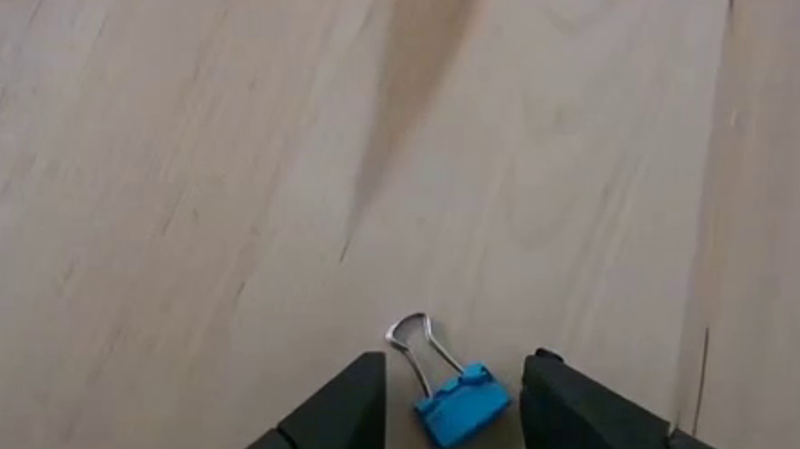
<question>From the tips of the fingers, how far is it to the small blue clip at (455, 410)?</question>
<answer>0.005 m</answer>
